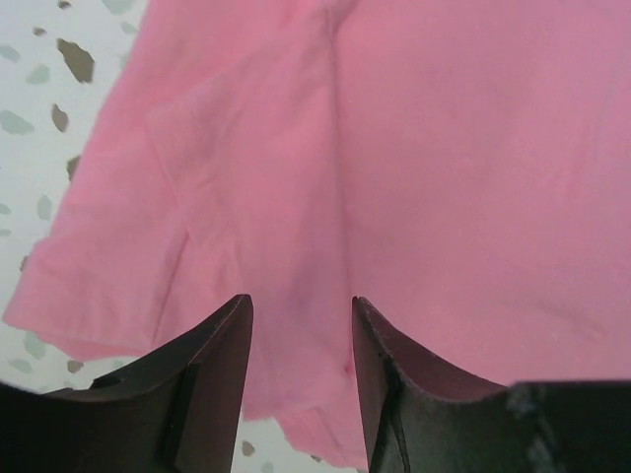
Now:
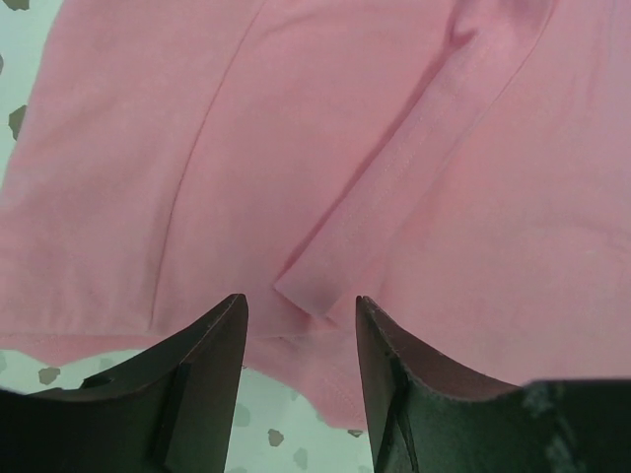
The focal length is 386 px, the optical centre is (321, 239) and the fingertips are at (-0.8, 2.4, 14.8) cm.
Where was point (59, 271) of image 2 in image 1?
[88, 291]
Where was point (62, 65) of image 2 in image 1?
[109, 129]
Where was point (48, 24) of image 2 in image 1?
[102, 98]
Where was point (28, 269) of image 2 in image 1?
[66, 287]
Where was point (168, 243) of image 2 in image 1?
[174, 281]
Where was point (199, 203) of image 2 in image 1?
[202, 252]
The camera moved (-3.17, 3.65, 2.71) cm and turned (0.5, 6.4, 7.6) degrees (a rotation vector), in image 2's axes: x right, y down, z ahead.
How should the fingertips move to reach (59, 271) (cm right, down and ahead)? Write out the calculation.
Match in image 1: (88, 291)
Lens distortion: small
Without the rotation = (88, 291) rotated by (-0.5, -6.4, -7.6) degrees = (35, 334)
Disparity in y = 334 - 271 = 63 px
Pixels from centre = 334 - 239 = 95 px
Depth = (focal length × move down - pixels from centre × move ahead) / disparity = (386 × 3.65 - 95 × 2.71) / 63 = (1408.9 - 257.45) / 63 = 1151.45 / 63 = 18.3 cm
Right of the camera ≈ -12.6 cm
Down from the camera ≈ 1.5 cm
From the fingertips = (right, down, depth) - fingertips = (-12.6, 1.5, 18.3) - (-0.8, 2.4, 14.8) = (-11.8, -0.9, 3.5) cm
Would closing now pinch that exact spot? no
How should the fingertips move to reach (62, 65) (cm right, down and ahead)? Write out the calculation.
Match in image 1: (109, 129)
Lens distortion: small
Without the rotation = (109, 129) rotated by (-0.5, -6.4, -7.6) degrees = (36, 159)
Disparity in y = 159 - 65 = 94 px
Pixels from centre = 159 - 239 = -80 px
Depth = (focal length × move down - pixels from centre × move ahead) / disparity = (386 × 3.65 - (-80) × 2.71) / 94 = (1408.9 - (-216.8)) / 94 = 1625.7 / 94 = 17.3 cm
Right of the camera ≈ -11.8 cm
Down from the camera ≈ -7.9 cm
From the fingertips = (right, down, depth) - fingertips = (-11.8, -7.9, 17.3) - (-0.8, 2.4, 14.8) = (-11.0, -10.3, 2.5) cm
Would closing now pinch that exact spot? no
